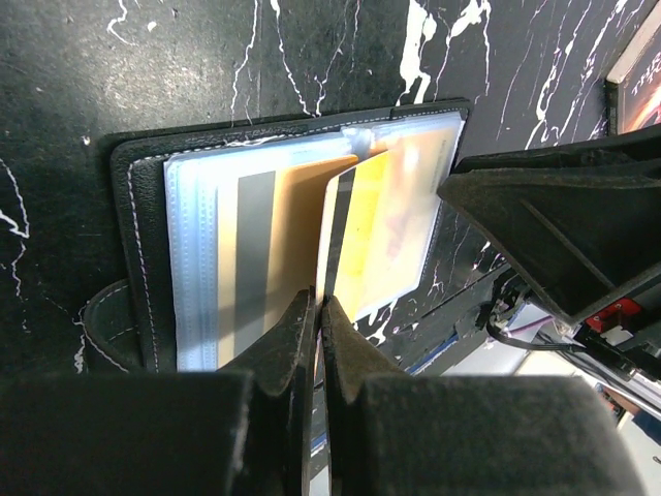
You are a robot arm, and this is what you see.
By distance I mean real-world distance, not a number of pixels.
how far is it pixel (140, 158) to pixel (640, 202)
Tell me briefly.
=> About 16.5 centimetres apart.
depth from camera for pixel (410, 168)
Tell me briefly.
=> It's about 17.2 centimetres away.
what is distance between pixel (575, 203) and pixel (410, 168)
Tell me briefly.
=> Roughly 6.5 centimetres in a straight line.
